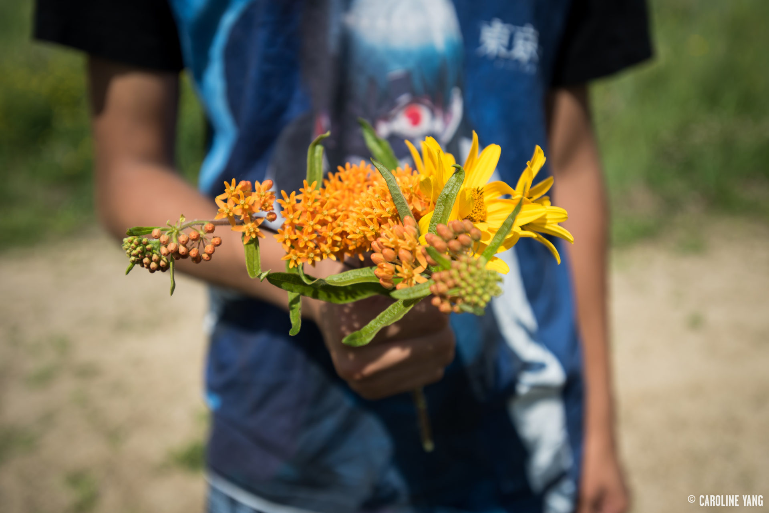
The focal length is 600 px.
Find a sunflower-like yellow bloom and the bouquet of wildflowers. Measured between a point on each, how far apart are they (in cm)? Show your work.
Sunflower-like yellow bloom: pixel (490, 197), depth ≈ 33.4 cm
Bouquet of wildflowers: pixel (375, 230), depth ≈ 31.1 cm
Difference in the image plane ≈ 6.6 cm
Depth difference = 33.4 - 31.1 = 2.3 cm
Distance = sqrt(difference in the image plane^2 + depth difference^2) = sqrt(6.6^2 + 2.3^2) = 7.0 cm
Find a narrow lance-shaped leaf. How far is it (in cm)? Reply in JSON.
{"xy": [325, 288], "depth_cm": 33.5}
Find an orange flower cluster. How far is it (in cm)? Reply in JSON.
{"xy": [343, 213], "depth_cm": 31.9}
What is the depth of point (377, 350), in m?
0.417
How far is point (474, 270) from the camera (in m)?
0.278
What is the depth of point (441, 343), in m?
0.415
